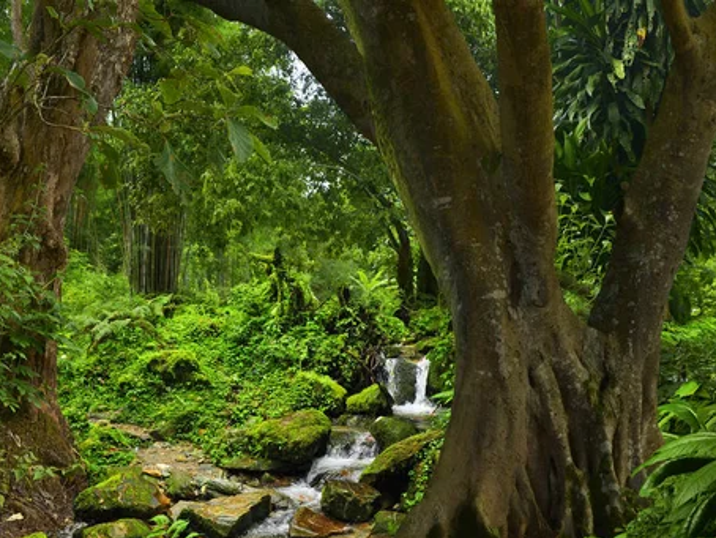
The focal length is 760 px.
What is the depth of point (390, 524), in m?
6.21
